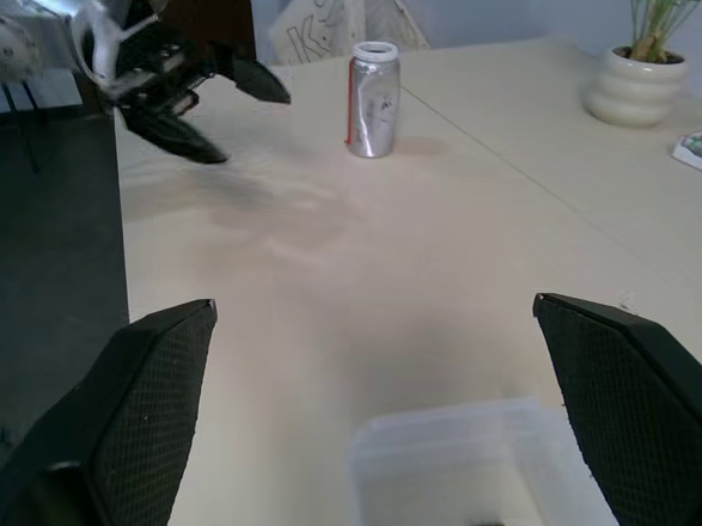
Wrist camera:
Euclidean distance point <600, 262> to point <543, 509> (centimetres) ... 22.5
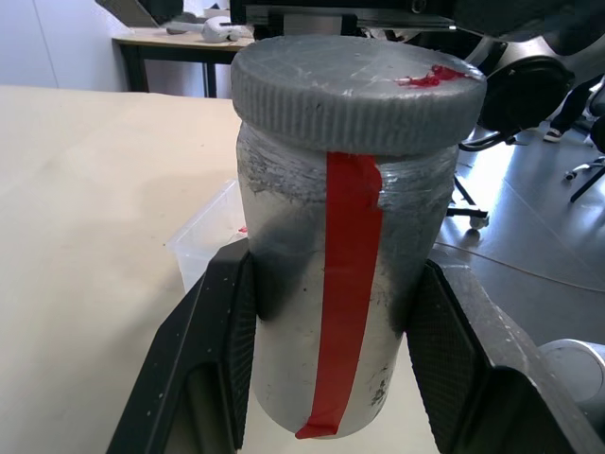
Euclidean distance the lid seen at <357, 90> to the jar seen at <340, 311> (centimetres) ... 4.2
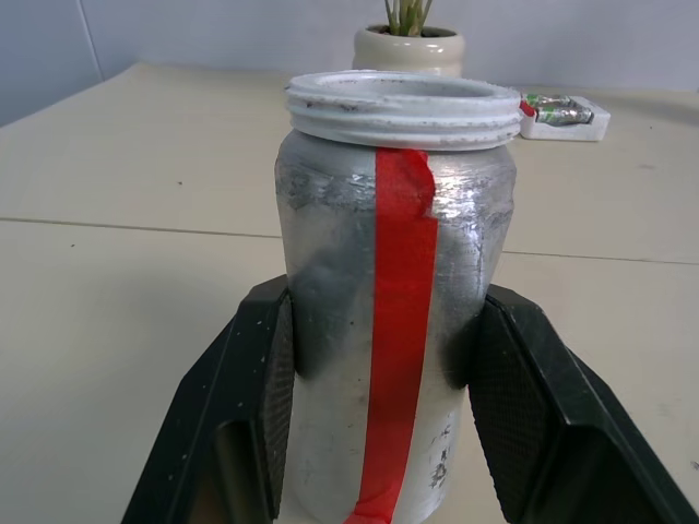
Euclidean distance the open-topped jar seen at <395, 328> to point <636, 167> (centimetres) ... 37.3
